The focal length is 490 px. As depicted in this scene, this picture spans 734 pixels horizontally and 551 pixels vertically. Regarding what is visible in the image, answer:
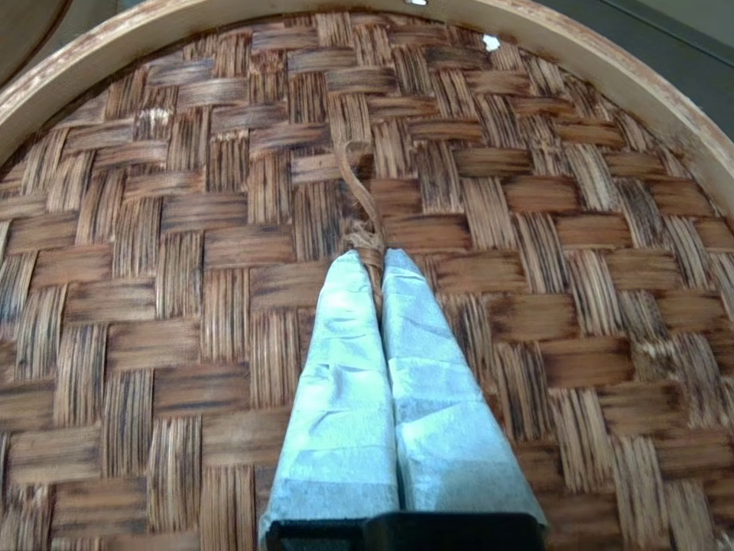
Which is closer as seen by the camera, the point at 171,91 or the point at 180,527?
the point at 180,527

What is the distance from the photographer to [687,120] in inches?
6.47

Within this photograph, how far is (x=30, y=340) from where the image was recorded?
0.137 m

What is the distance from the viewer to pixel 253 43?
0.594ft

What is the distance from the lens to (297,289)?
0.465 feet

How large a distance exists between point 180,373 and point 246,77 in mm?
107

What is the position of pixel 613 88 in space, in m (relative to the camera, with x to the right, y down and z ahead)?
(0.084, -0.064, 0.175)

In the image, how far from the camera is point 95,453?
0.417ft

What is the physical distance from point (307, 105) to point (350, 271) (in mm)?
71

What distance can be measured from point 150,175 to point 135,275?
3.6cm

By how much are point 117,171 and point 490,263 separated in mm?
124

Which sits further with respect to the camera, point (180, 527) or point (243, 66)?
point (243, 66)

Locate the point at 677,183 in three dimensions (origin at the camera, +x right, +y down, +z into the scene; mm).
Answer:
(98, -29, 163)

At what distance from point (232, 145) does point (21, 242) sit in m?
0.074

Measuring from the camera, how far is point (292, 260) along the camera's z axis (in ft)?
0.476

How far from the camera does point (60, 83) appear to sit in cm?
16.6

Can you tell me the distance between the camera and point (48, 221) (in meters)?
0.151

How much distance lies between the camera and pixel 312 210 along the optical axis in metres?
0.152

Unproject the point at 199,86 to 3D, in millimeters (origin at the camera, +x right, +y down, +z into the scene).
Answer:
(-60, -68, 173)

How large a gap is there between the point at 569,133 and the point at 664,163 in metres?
0.031
